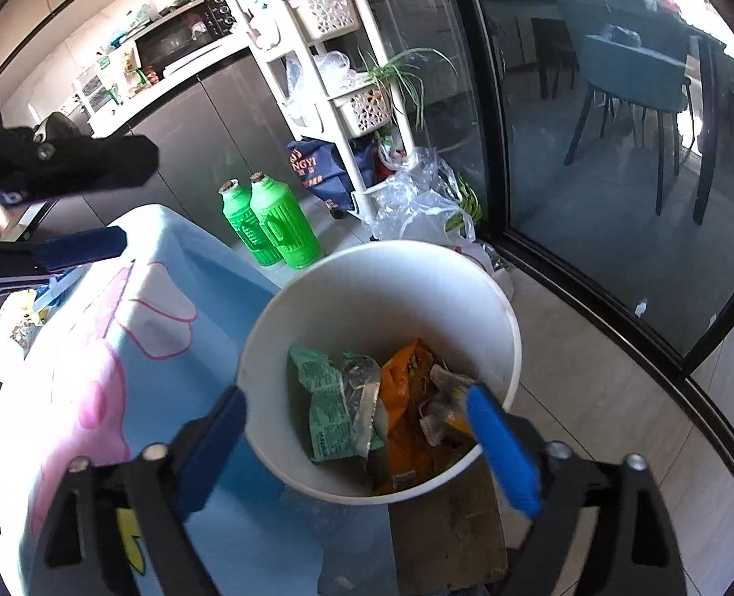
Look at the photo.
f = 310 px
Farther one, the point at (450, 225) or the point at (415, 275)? point at (450, 225)
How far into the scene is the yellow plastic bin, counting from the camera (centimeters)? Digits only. no yellow plastic bin in this image
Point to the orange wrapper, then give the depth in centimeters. (403, 387), 27.6 centimetres
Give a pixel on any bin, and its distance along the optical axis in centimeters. (357, 281), 27.5 centimetres
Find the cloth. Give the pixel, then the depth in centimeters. (157, 322), 15.7 centimetres
